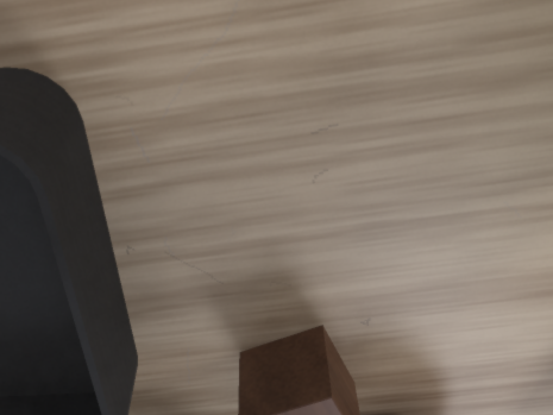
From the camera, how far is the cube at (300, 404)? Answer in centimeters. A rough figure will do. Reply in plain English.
The cube at (300, 404) has a depth from the camera of 18 cm.

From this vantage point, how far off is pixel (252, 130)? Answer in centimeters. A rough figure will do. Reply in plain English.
Pixel (252, 130) is at a depth of 17 cm.

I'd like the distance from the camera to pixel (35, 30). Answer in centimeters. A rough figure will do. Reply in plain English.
Pixel (35, 30) appears at a camera distance of 15 cm.

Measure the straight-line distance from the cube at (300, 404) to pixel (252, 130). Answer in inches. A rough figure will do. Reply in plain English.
From the cube at (300, 404) to pixel (252, 130) it is 3 in.

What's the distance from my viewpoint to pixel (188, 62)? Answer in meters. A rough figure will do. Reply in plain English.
Measured from the camera, pixel (188, 62) is 0.16 m away.

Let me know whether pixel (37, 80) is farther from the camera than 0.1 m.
Yes

